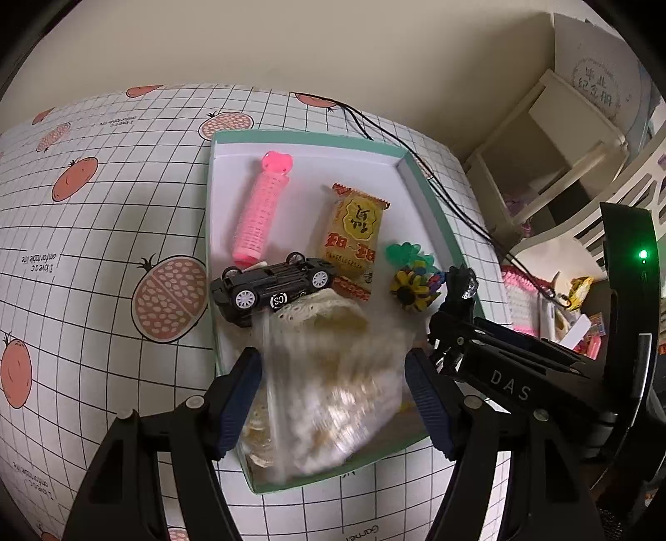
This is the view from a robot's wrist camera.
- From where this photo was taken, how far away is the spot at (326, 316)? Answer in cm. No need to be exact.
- 13 cm
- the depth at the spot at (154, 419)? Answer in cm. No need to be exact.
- 6 cm
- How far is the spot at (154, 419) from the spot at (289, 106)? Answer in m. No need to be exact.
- 0.38 m
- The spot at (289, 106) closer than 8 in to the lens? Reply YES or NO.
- NO
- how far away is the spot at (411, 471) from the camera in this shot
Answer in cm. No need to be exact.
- 17 cm
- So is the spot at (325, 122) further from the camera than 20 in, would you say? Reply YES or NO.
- NO
